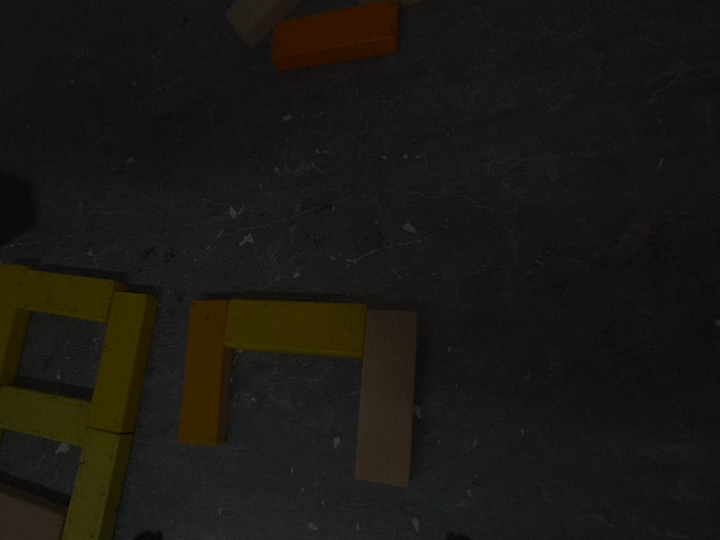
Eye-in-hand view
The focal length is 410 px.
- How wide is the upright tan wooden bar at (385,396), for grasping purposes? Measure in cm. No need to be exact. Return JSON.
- {"answer_cm": 3}
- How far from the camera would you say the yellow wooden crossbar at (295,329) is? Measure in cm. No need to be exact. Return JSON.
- {"answer_cm": 25}
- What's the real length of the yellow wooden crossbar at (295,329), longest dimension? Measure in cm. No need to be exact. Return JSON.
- {"answer_cm": 9}
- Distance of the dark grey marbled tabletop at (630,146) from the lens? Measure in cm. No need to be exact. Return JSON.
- {"answer_cm": 23}
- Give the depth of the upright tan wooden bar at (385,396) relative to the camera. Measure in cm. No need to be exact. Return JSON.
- {"answer_cm": 23}
